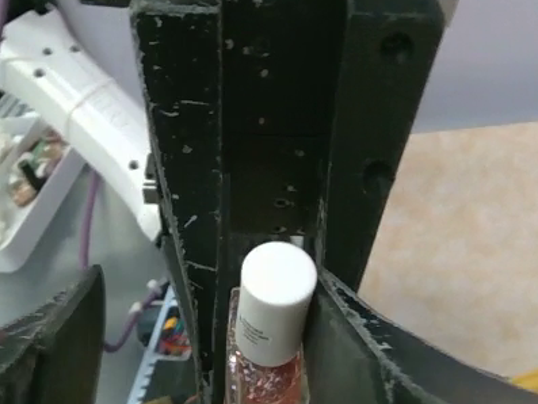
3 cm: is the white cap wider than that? no
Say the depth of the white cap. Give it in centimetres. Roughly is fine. The camera depth at the white cap is 12 cm.
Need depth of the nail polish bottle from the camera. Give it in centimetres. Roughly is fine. The nail polish bottle sits 14 cm from the camera.
